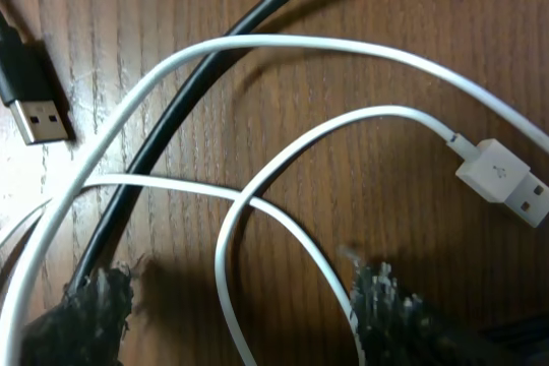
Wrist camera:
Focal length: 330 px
<question>Report fingertip-to-black plug located at (x=27, y=86) range. Reply in plain English.</question>
<answer>The fingertips are 86 mm from the black plug located at (x=27, y=86).</answer>
<question>What is the depth gap between the gripper fingertips and the white plug located at (x=505, y=183), along the approach direction only? Reply in plain English.</question>
<answer>Around 14 mm to go.</answer>
<question>what in-plane offset gets the end effector aligned with the white plug located at (x=505, y=183) in the wrist cam view
Reply in plain English.</question>
<answer>Move 79 mm right and 31 mm up to align with the white plug located at (x=505, y=183).</answer>
